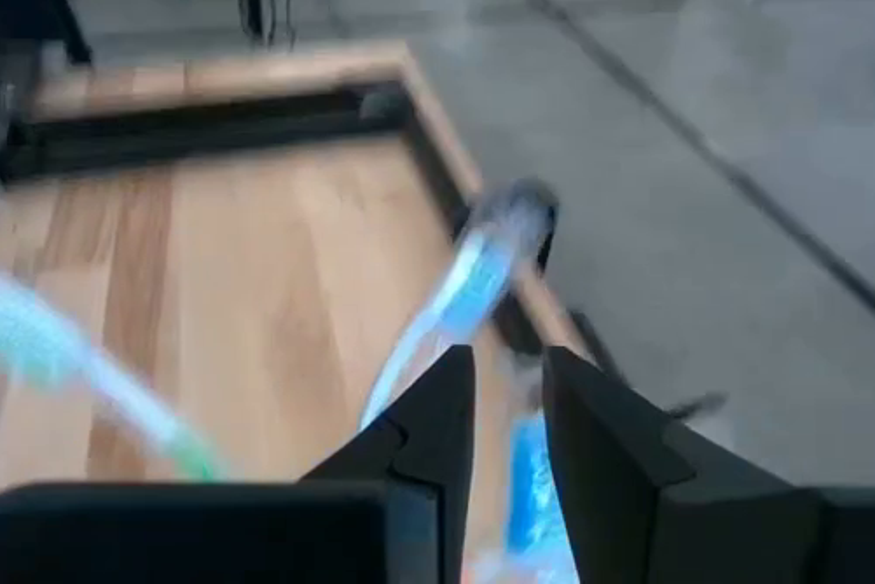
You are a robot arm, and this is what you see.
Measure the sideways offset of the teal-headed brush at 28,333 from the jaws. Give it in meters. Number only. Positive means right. -0.129
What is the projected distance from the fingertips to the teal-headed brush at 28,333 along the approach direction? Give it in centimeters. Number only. 4.4
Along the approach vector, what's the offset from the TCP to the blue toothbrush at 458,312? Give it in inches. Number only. 2.2
